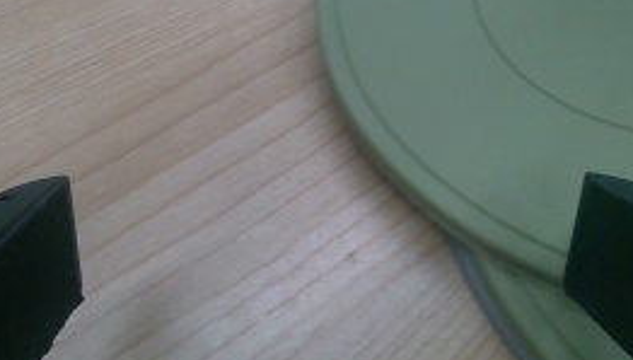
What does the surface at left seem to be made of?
Light wood
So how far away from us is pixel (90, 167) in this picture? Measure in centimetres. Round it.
about 13 centimeters
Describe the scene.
Round, flat green objects lie overlapping on a light wood-grain surface, partly cut off at the right. Dark gripper fingers show at the left and right edges. The image is slightly blurry.
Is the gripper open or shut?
Open
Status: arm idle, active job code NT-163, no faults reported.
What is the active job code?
NT-163
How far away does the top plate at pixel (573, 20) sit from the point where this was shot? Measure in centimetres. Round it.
about 14 centimeters
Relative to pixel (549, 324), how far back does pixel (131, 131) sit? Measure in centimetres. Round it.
about 3 centimeters
